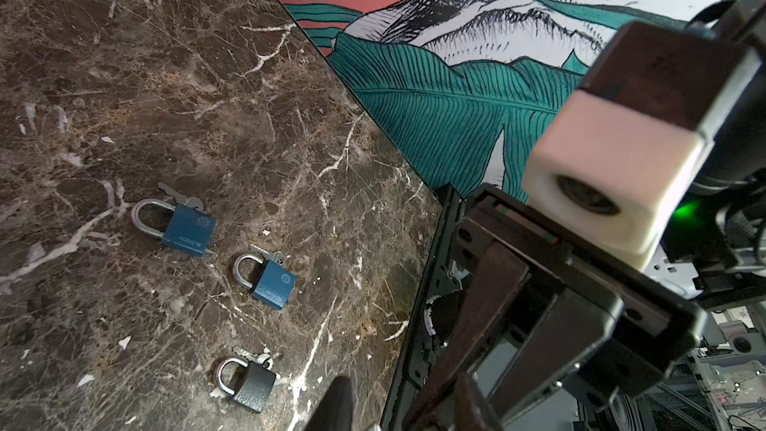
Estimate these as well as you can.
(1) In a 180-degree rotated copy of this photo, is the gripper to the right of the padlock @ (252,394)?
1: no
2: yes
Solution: 1: no
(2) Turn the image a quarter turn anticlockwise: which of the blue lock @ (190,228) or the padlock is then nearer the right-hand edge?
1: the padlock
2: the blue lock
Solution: 1: the padlock
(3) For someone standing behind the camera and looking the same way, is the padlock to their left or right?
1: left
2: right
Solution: 1: left
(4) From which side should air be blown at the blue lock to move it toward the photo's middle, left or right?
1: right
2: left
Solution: 2: left
